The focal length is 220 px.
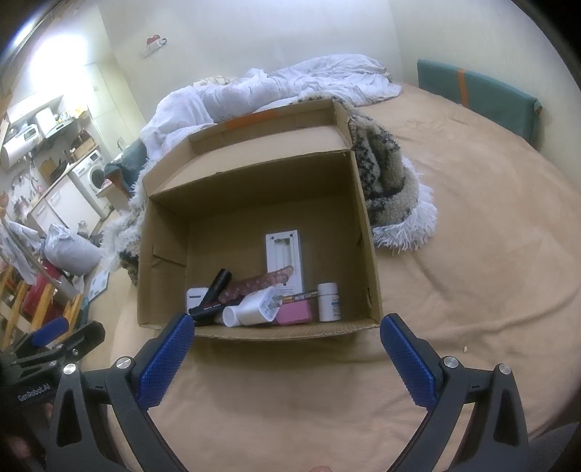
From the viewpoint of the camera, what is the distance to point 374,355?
0.729 feet

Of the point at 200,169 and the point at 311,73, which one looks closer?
the point at 200,169

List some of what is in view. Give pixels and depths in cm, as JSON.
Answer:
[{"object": "bed", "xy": [472, 254], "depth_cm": 25.4}, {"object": "cardboard box", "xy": [367, 232], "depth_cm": 19.9}]

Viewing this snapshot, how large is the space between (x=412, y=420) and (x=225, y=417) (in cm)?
21.4

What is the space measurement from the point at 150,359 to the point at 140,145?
71.3cm

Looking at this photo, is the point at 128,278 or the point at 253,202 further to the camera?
the point at 128,278

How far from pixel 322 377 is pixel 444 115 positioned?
3.280 ft

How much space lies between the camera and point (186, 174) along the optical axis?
0.29 m

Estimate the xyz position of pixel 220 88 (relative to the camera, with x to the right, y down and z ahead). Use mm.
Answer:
(-292, -689, 729)

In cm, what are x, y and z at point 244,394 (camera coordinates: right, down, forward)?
(-5.4, 17.2, 22.5)

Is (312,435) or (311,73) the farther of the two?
(311,73)

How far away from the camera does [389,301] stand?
0.853ft

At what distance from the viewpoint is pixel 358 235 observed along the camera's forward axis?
26.1cm

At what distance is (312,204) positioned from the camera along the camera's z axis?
12.52 inches

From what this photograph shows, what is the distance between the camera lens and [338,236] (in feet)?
0.97

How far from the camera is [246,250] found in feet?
1.07

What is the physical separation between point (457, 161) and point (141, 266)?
0.68 meters

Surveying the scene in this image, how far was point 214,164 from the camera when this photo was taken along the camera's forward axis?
28.7cm
